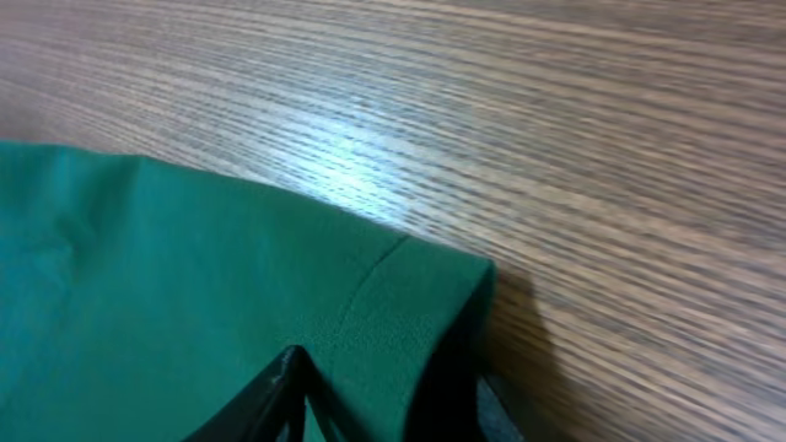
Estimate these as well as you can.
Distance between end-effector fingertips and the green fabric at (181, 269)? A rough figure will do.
About 9 centimetres
